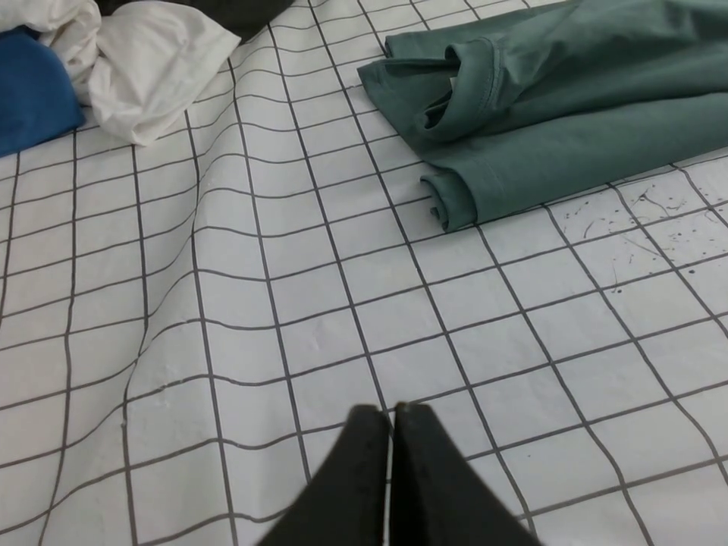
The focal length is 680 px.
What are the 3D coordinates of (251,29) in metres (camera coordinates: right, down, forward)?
(-0.107, -0.232, 0.659)

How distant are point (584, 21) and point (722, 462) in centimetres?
31.5

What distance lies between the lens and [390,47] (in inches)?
23.87

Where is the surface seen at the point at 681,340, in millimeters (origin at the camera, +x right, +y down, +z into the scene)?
(175, 37, 376)

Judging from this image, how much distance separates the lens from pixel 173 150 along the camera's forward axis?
1.843 ft

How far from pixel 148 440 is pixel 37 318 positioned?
153 millimetres

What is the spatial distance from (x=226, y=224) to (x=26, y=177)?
0.684 ft

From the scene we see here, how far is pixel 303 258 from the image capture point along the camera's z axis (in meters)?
0.456

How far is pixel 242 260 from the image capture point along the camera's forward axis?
1.480 ft

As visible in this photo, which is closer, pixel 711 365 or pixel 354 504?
pixel 354 504

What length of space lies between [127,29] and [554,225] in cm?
40.9

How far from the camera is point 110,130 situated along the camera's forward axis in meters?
0.568

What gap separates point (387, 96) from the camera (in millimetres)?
561

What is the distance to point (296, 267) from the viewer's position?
45.2 centimetres

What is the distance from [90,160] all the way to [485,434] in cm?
39.7

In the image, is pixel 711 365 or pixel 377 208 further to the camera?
pixel 377 208

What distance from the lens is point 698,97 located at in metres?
0.472

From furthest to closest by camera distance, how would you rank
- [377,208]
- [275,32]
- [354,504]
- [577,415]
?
[275,32], [377,208], [577,415], [354,504]

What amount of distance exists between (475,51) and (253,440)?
31.1 centimetres

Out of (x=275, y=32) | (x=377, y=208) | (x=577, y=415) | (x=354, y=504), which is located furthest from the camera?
(x=275, y=32)

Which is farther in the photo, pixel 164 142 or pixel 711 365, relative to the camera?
pixel 164 142

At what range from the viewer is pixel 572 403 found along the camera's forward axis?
35.8 centimetres

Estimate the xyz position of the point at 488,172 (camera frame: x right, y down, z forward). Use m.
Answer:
(0.081, -0.065, 0.442)
